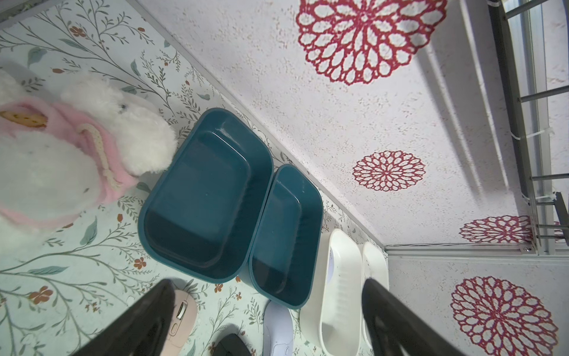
Q1. Is the white mouse at (277, 320) within a radius of 270 mm around the gripper fingertips?
A1. nope

